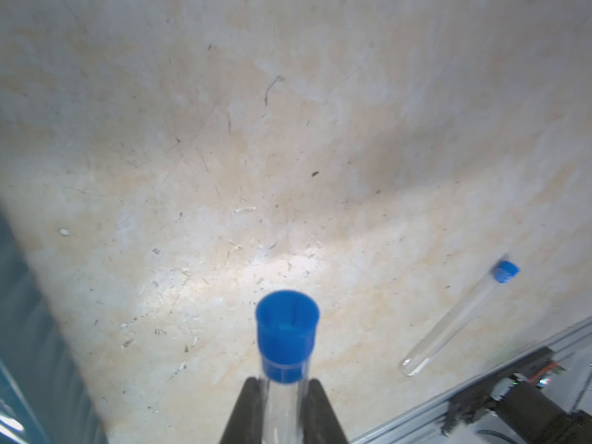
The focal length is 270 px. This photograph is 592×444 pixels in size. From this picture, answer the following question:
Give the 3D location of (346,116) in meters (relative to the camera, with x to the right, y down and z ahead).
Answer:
(0.031, -0.062, 0.176)

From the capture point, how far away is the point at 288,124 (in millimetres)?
162

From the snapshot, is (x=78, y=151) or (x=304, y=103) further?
(x=304, y=103)

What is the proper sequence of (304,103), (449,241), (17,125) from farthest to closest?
(449,241), (304,103), (17,125)

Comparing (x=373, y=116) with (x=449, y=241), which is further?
(x=449, y=241)

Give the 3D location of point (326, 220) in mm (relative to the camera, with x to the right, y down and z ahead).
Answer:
(21, -1, 196)

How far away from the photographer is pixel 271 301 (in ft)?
0.25

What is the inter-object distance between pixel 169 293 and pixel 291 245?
0.09 meters

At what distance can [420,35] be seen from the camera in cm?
17.9

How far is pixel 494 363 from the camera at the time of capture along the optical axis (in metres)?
0.39

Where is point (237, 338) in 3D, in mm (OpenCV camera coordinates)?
(-45, 83, 197)

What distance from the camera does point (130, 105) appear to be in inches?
4.98

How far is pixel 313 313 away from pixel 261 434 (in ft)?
0.11

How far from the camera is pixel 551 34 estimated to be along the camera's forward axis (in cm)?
22.3

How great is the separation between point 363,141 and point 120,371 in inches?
8.58

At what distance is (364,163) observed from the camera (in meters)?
0.19

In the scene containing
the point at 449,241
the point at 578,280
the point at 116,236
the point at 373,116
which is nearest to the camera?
the point at 116,236

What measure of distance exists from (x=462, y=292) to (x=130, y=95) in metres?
0.33

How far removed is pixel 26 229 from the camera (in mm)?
123

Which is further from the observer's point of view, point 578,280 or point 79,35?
point 578,280

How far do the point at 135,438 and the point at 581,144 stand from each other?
1.537 feet

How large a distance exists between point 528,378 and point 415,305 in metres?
0.30

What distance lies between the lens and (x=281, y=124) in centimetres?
16.0
